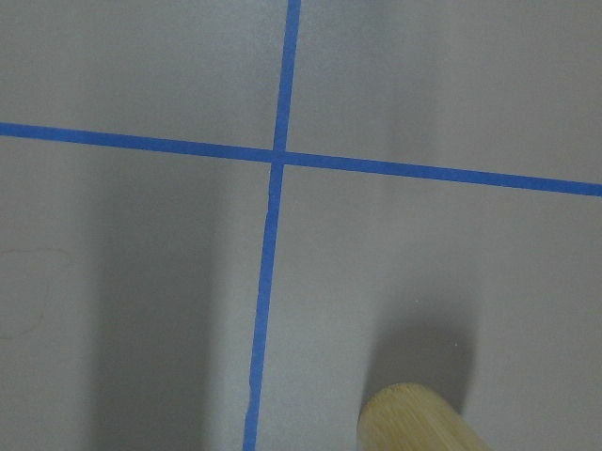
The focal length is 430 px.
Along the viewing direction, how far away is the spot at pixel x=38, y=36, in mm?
About 334mm
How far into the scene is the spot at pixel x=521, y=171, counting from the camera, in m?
About 0.350m
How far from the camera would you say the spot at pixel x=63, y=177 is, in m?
About 0.337m
